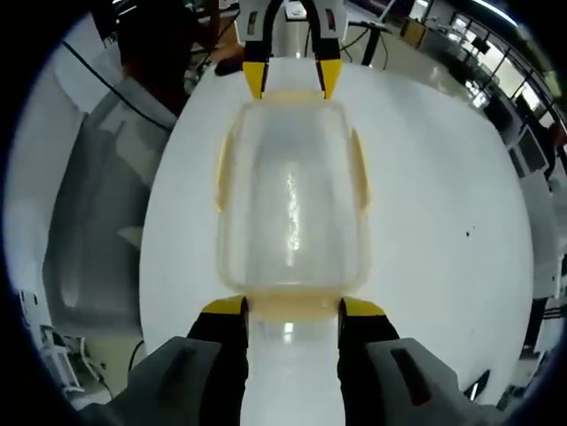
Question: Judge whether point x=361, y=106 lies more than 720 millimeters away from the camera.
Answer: No

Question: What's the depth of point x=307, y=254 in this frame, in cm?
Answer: It's about 20.2 centimeters away.

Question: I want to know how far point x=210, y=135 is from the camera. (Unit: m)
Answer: I'd say 0.293 meters.

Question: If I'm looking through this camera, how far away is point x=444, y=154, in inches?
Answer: Looks like 11.4 inches.

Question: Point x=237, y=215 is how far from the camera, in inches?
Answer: Maybe 8.3 inches.

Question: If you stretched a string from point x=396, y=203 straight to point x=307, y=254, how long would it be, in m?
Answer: Best guess: 0.163 meters.

